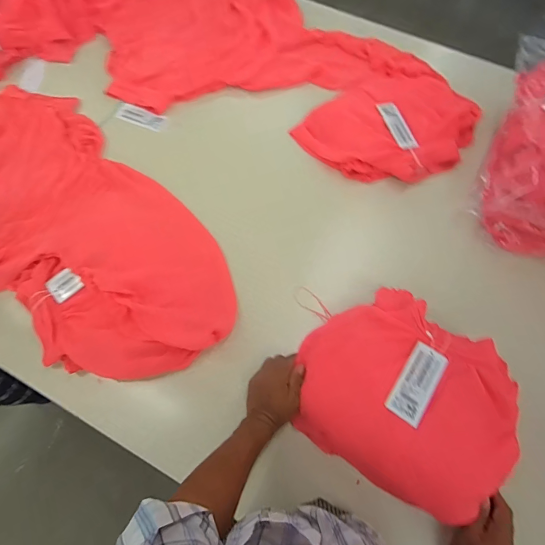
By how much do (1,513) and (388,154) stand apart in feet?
5.07

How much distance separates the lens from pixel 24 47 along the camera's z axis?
887mm

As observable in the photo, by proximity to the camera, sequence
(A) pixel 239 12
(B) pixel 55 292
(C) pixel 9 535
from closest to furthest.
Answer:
(B) pixel 55 292
(A) pixel 239 12
(C) pixel 9 535

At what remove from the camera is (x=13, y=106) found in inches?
32.46

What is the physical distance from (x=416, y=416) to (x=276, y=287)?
1.093 ft

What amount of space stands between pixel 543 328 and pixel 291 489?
592mm

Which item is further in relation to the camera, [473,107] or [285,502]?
[473,107]

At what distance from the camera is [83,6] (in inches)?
36.62

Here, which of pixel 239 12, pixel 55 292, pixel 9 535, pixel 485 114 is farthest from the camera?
pixel 9 535

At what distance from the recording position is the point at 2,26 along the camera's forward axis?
0.86m

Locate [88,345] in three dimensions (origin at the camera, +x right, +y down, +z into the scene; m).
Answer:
(-0.311, 0.124, 0.610)

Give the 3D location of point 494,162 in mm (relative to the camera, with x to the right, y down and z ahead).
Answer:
(433, -214, 704)

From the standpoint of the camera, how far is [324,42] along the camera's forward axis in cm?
92.4

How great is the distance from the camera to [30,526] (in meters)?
1.18

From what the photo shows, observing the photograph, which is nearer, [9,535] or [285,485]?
[285,485]

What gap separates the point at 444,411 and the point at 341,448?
16.1 cm

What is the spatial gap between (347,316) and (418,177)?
374 mm

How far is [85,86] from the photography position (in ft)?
2.87

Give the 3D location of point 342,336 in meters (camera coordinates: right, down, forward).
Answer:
(0.111, 0.102, 0.575)

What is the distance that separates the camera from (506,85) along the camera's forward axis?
2.556 feet

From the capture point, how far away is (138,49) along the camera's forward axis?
912 mm

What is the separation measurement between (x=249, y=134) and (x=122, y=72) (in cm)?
36.8

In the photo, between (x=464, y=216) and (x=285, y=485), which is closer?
(x=285, y=485)
